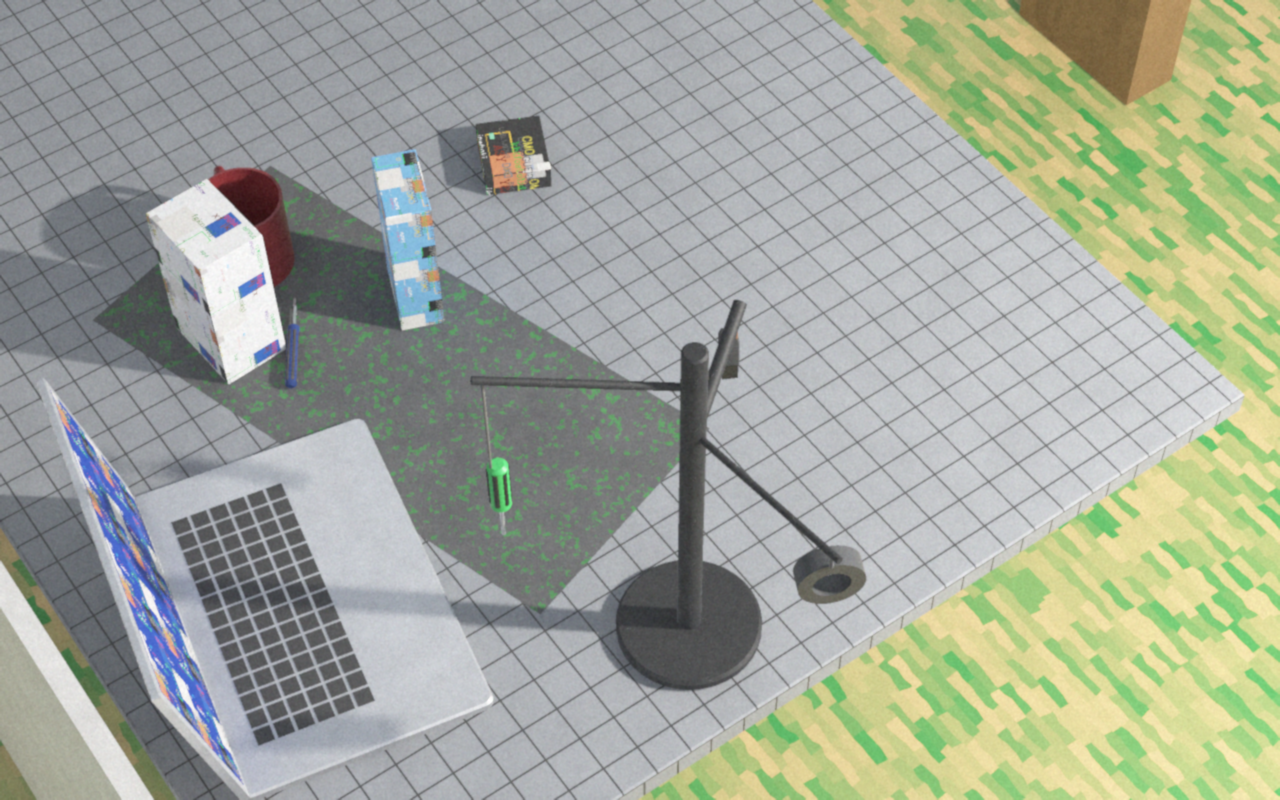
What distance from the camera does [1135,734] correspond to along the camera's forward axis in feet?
10.08

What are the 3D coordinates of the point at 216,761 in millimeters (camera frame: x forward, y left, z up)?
(1913, 360, -307)

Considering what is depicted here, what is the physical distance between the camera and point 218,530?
214.9cm

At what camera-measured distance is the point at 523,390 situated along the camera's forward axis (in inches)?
89.13

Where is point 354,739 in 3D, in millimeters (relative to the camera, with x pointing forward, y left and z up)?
(2015, 256, -304)

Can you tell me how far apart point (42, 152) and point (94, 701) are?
37.48 inches

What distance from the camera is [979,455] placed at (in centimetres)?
221.3

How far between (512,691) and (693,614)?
18.0cm

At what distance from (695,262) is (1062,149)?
1.53 meters

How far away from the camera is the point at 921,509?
2175 millimetres

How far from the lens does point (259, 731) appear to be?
6.625ft

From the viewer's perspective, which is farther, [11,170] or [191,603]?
[11,170]

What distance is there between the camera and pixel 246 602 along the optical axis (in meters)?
2.10

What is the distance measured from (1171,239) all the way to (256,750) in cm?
207.5

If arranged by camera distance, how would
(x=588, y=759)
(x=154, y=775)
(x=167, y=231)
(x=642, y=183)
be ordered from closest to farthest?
(x=588, y=759) < (x=167, y=231) < (x=642, y=183) < (x=154, y=775)

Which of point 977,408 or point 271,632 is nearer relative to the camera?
point 271,632

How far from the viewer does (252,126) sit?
2486mm
